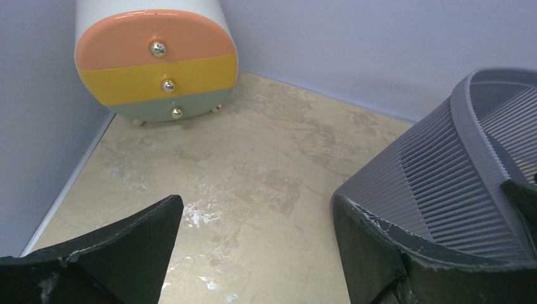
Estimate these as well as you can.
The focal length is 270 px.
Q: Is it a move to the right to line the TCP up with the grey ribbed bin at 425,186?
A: yes
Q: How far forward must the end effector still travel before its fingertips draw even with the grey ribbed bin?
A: 7.8 centimeters more.
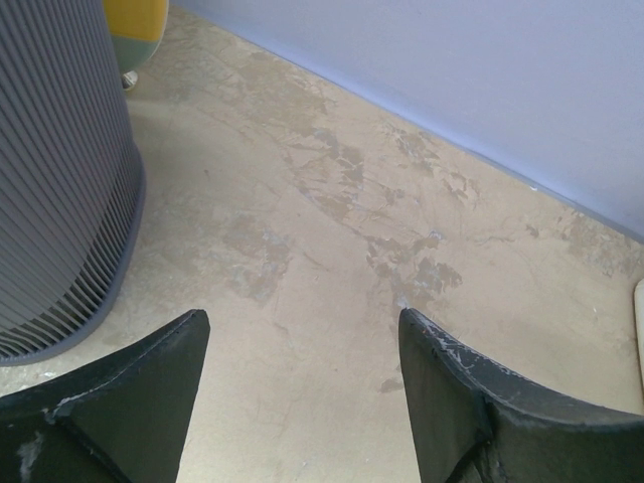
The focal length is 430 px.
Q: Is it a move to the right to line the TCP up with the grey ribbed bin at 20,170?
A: no
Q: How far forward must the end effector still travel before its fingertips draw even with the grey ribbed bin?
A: 8.1 centimeters more.
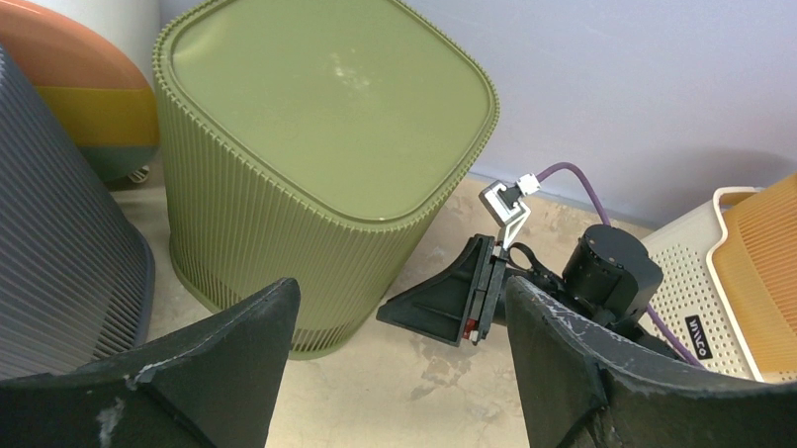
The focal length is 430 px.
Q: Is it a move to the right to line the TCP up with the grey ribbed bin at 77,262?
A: no
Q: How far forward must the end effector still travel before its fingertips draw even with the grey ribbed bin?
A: 8.6 centimeters more.
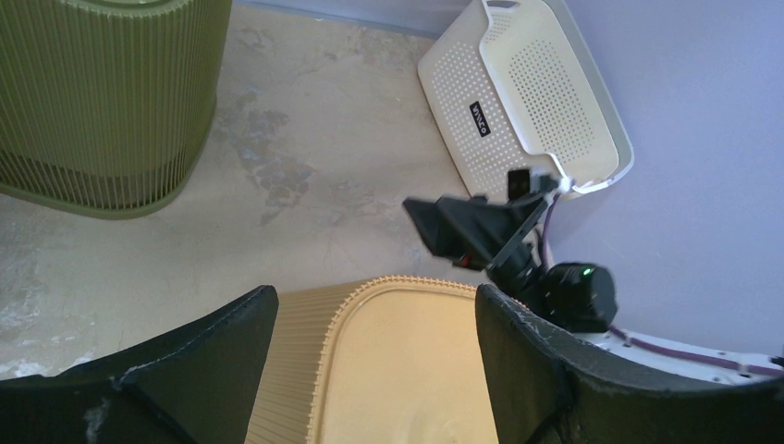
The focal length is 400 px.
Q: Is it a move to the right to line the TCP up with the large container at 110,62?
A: no
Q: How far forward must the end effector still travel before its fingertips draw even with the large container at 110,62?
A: 14.6 centimeters more.
